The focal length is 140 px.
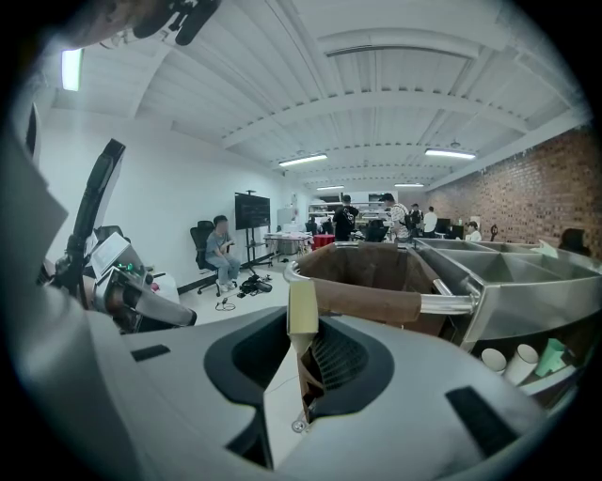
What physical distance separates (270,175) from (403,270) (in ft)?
14.435

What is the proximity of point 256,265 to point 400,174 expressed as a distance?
535.5 centimetres

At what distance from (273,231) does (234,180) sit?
182.1cm

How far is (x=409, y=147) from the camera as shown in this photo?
2.593 meters

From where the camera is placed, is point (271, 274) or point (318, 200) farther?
point (318, 200)

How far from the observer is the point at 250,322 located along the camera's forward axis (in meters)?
0.073

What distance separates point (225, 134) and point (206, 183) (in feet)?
3.635

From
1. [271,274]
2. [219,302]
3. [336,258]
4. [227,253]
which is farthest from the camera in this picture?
[271,274]

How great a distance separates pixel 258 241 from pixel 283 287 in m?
1.619

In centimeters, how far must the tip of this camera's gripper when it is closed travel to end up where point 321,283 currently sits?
11.1

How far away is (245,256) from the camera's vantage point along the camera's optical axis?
3.375m

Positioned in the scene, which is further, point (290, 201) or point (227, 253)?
point (290, 201)

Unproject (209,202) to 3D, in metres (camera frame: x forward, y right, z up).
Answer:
(2.536, -1.874, 0.719)

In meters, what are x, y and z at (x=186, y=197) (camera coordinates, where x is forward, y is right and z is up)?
(2.139, -2.117, 0.739)

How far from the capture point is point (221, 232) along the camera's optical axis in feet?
7.723

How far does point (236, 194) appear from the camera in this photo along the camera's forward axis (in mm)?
2963

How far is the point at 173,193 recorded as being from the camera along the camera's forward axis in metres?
1.925

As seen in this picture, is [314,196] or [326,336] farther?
[314,196]

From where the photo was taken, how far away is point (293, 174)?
4.884 metres

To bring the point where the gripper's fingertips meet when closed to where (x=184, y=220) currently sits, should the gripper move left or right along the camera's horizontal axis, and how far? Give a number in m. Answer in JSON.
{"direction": "left", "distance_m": 2.104}

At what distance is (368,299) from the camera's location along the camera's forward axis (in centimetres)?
16.8

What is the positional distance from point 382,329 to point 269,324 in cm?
6.6

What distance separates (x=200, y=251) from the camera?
2169 millimetres

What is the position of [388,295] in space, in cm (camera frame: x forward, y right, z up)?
(15.8, 11.2, -7.5)

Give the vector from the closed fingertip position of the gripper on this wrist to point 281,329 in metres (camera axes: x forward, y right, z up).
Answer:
(-0.019, -0.007, -0.010)

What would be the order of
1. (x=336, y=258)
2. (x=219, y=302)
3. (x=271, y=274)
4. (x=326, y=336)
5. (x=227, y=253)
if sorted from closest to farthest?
(x=326, y=336), (x=336, y=258), (x=219, y=302), (x=227, y=253), (x=271, y=274)

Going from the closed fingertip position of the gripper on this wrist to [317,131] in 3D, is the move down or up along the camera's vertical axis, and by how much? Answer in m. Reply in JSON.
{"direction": "up", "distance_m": 2.279}
